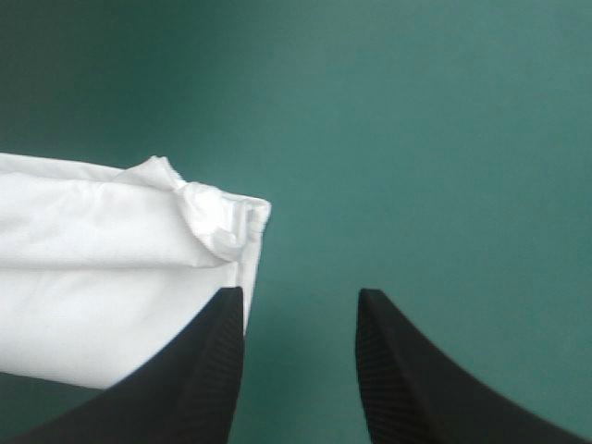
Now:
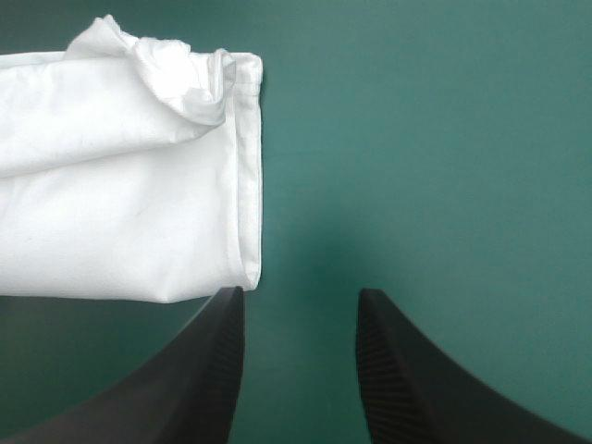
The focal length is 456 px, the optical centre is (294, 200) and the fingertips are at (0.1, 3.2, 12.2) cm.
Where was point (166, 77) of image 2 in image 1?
[203, 217]
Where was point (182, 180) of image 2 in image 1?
[187, 293]
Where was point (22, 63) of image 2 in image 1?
[77, 175]
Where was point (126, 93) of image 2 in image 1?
[163, 220]
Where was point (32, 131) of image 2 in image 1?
[75, 236]
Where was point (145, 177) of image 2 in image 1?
[158, 286]
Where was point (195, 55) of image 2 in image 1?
[225, 201]
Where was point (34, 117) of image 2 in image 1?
[80, 225]
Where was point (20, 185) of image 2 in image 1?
[49, 277]
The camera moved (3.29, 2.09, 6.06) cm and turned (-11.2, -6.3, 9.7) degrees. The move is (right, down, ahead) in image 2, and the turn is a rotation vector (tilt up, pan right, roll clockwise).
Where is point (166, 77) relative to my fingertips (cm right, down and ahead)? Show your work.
Same point in image 1: (203, 217)
Lens distortion: small
Without the rotation = (203, 217) rotated by (11.2, 6.3, -9.7) degrees = (250, 139)
Parallax in x = 250 - 166 = 84 px
Pixels from centre = 250 - 294 = -44 px
Depth = (focal length * move right - pixels from centre * move ahead) / parallax = (456 * 3.29 - (-44) * 6.06) / 84 = (1500.24 - (-266.64)) / 84 = 1766.88 / 84 = 21.0 cm
Right of the camera = (x - centre x) * depth / focal length = (166 - 294) * 21.0 / 456 = -5.9 cm
Down from the camera = (y - centre y) * depth / focal length = (77 - 200) * 21.0 / 456 = -5.7 cm
From the fingertips = (right, down, depth) - fingertips = (-5.9, -5.7, 21.0) - (0.1, 3.2, 12.2) = (-6.0, -8.9, 8.8) cm
Between the fingers? no
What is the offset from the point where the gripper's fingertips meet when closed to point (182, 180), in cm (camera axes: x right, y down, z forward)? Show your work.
Same point in image 1: (187, 293)
Lens distortion: small
Without the rotation = (187, 293) rotated by (11.2, 6.3, -9.7) degrees = (250, 214)
Parallax in x = 250 - 182 = 68 px
Pixels from centre = 250 - 294 = -44 px
Depth = (focal length * move right - pixels from centre * move ahead) / parallax = (456 * 3.29 - (-44) * 6.06) / 68 = (1500.24 - (-266.64)) / 68 = 1766.88 / 68 = 26.0 cm
Right of the camera = (x - centre x) * depth / focal length = (182 - 294) * 26.0 / 456 = -6.4 cm
Down from the camera = (y - centre y) * depth / focal length = (180 - 200) * 26.0 / 456 = -1.1 cm
From the fingertips = (right, down, depth) - fingertips = (-6.4, -1.1, 26.0) - (0.1, 3.2, 12.2) = (-6.5, -4.3, 13.8) cm
Between the fingers? no
